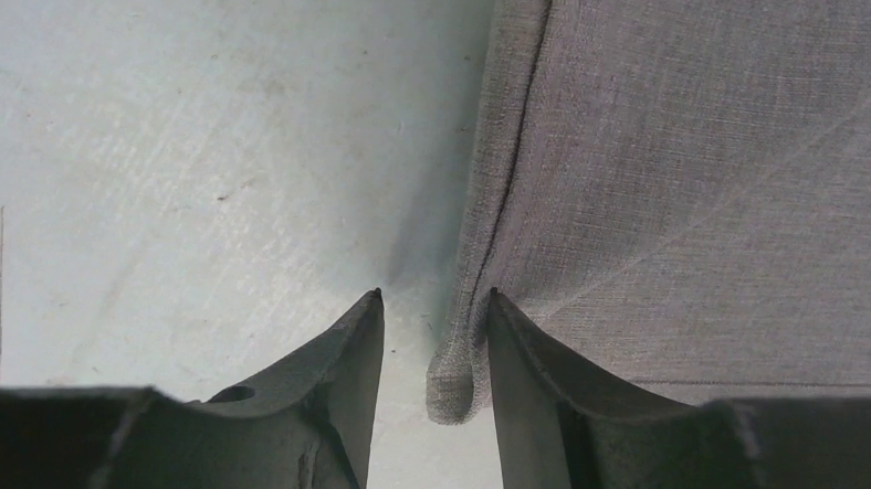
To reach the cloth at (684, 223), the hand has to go right.
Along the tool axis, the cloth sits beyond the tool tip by 2.9 centimetres.
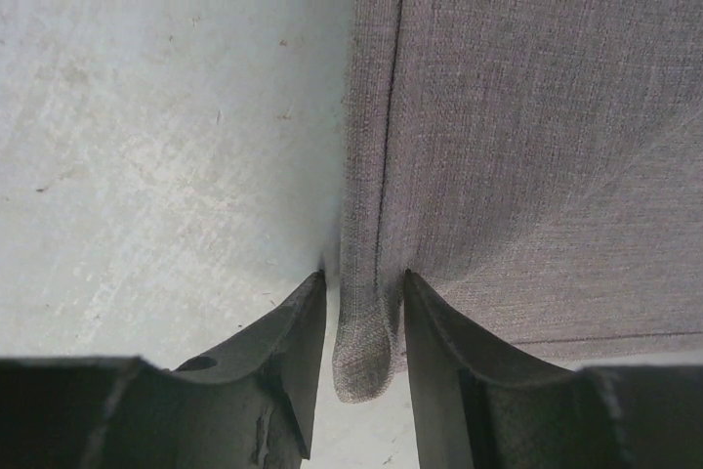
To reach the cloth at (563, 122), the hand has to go right.
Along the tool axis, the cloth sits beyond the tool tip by 3.0 centimetres.
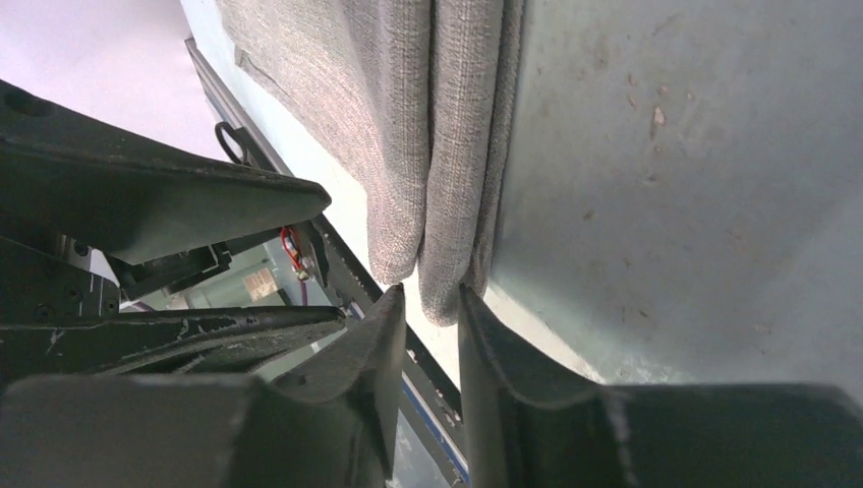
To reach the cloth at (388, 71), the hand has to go left.
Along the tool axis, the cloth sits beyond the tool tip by 2.1 centimetres.
